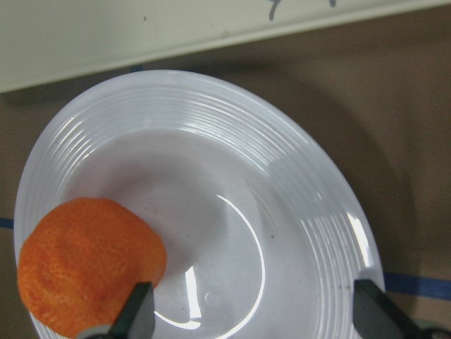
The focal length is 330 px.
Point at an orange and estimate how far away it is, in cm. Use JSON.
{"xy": [85, 257], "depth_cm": 16.2}
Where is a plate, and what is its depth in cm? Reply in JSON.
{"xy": [261, 222], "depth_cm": 17.3}
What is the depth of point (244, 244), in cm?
18.5
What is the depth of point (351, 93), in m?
0.15
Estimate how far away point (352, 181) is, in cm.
15.9
